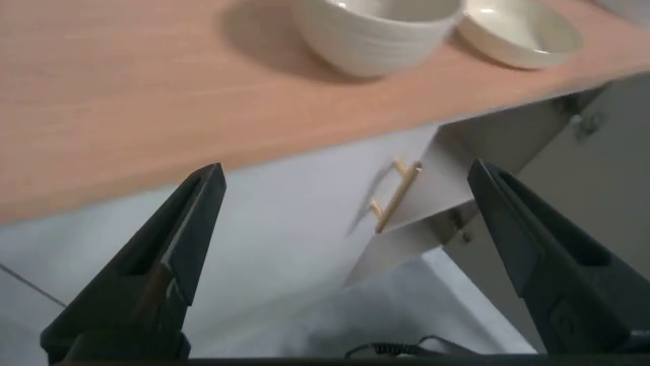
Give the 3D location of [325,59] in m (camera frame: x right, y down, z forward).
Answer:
(0.002, -0.111, 0.286)

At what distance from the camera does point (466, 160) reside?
2.682ft

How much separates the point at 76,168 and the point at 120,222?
5.8 centimetres

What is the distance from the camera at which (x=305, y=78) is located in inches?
10.42

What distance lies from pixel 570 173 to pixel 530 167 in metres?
0.073

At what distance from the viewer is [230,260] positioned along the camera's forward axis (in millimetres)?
355

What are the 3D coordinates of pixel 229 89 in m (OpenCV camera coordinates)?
(-0.067, -0.070, 0.236)

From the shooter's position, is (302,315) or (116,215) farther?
(302,315)

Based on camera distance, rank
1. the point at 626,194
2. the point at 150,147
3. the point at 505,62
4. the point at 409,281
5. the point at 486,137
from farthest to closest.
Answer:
the point at 409,281 → the point at 486,137 → the point at 626,194 → the point at 505,62 → the point at 150,147

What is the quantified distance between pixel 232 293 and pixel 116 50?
12.45 inches

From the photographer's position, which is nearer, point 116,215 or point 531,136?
point 116,215

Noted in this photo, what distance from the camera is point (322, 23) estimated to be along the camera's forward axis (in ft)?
0.799

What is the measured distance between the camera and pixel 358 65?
0.260 meters

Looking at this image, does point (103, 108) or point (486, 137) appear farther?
point (486, 137)

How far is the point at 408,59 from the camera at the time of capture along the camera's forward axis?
0.248 metres

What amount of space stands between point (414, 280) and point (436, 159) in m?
0.452

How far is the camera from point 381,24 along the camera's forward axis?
0.218 meters

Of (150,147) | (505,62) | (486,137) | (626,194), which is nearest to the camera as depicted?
(150,147)

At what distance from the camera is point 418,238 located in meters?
1.001

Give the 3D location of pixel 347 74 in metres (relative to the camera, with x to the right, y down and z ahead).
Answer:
(0.021, -0.096, 0.279)

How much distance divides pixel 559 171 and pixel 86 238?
2.428 ft

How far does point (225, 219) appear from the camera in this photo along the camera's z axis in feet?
0.910

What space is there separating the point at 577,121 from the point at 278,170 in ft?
1.943
